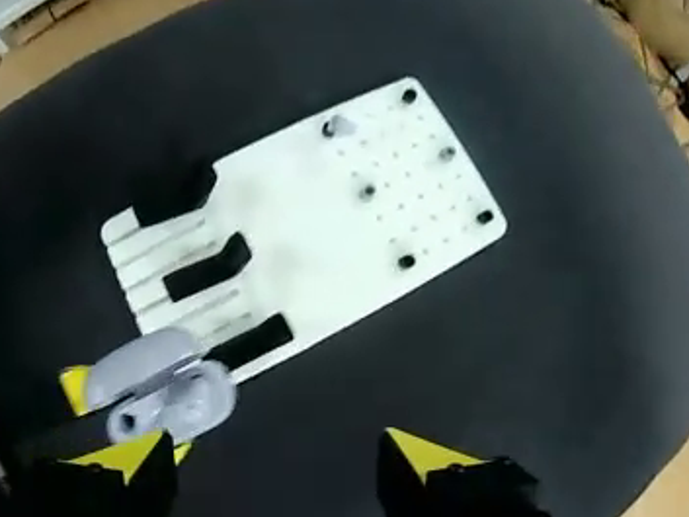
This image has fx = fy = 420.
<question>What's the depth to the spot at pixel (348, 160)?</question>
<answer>Close to 32.2 centimetres.</answer>
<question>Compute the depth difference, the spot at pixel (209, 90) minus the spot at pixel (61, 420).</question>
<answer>It's 6.9 centimetres deeper.</answer>
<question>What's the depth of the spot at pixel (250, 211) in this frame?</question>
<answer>About 30.4 centimetres.</answer>
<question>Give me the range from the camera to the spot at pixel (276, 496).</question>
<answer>It's 27.3 centimetres away.</answer>
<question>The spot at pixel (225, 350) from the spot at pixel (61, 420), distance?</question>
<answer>About 16.3 centimetres.</answer>
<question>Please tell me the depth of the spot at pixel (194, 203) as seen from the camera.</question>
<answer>It's 27.9 centimetres away.</answer>
